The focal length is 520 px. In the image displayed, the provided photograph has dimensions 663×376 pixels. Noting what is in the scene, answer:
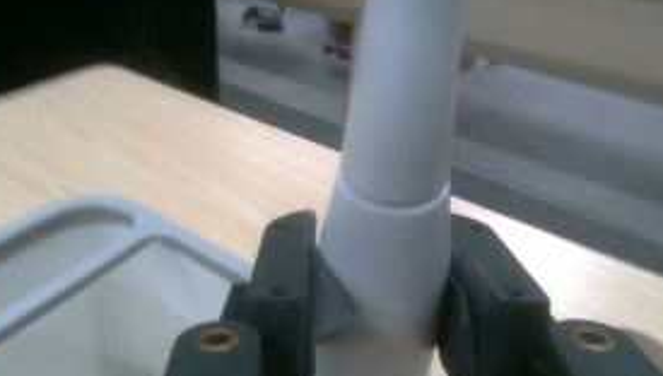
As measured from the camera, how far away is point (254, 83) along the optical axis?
1.985m

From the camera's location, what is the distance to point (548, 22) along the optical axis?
4.550 feet

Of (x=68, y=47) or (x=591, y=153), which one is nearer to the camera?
(x=68, y=47)

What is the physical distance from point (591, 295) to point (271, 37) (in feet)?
7.227

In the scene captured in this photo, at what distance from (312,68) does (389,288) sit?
82.48 inches

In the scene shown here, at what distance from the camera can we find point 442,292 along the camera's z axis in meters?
0.089

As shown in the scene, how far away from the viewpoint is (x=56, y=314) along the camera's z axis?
0.513ft

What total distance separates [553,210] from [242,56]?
1348mm

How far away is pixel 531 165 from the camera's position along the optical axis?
1.712 meters

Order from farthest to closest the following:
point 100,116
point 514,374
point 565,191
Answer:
point 565,191 > point 100,116 > point 514,374

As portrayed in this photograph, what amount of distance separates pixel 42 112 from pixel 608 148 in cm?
183.4

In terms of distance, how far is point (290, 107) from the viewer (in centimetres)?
185.1

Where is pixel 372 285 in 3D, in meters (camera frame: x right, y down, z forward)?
(0.007, 0.016, 0.084)

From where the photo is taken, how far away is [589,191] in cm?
160.9

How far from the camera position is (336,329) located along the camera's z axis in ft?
0.275

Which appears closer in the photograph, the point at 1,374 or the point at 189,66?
the point at 1,374

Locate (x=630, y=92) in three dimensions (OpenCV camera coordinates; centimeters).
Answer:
(76.8, -24.3, 136.9)
